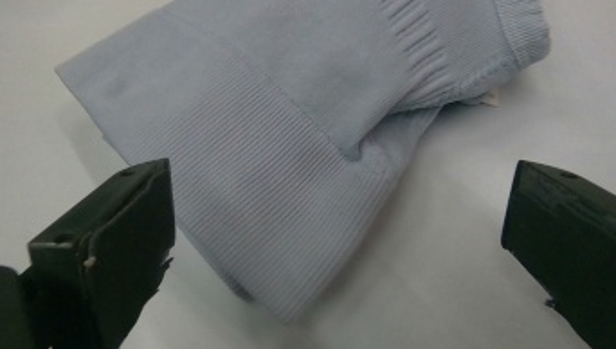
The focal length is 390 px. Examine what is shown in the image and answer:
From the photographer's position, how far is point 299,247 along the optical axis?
0.447ft

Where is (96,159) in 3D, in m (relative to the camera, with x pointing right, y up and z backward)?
(-0.098, 0.007, -0.179)

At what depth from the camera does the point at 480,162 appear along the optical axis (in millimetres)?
160

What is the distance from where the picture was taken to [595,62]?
0.19 meters

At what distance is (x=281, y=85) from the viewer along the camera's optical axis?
0.16 meters

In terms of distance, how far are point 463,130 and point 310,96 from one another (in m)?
0.07

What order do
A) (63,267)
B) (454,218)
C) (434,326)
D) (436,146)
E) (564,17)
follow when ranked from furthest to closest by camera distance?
1. (564,17)
2. (436,146)
3. (454,218)
4. (434,326)
5. (63,267)

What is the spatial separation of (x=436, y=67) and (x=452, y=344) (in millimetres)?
103

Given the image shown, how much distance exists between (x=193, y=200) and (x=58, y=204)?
0.07m

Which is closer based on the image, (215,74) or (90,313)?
(90,313)

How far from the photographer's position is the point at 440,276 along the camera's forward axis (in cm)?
13.4

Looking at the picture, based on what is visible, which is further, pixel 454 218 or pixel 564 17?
pixel 564 17

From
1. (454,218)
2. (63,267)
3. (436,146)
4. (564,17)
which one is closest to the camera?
(63,267)

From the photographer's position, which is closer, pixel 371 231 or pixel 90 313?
pixel 90 313

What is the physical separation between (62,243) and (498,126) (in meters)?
0.17

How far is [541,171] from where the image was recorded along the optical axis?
0.270ft

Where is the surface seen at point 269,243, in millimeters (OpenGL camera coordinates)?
(-13, -24, -136)

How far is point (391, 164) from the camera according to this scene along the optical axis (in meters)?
0.15

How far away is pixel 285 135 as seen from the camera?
0.15m

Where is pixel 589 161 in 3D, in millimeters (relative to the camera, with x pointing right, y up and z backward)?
(111, 5, -155)

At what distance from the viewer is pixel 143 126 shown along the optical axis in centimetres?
15.4

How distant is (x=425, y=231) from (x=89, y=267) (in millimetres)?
113

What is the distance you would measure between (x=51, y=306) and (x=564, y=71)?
8.49 inches
